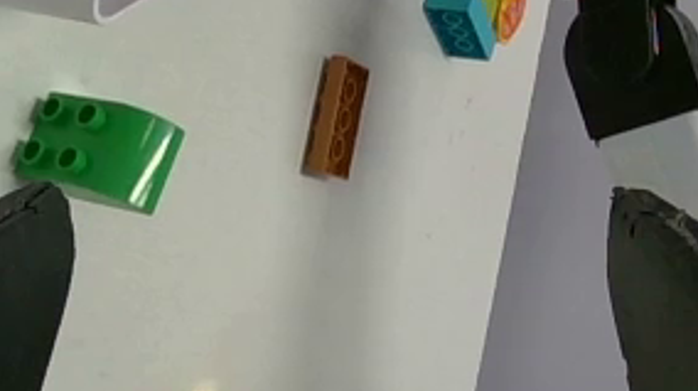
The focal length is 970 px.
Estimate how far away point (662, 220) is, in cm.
12.4
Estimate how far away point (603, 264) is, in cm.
89.2
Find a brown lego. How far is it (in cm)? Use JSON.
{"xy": [342, 89], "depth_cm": 51.6}
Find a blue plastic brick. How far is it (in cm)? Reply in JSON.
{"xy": [455, 11], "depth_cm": 62.5}
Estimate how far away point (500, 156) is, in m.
0.83
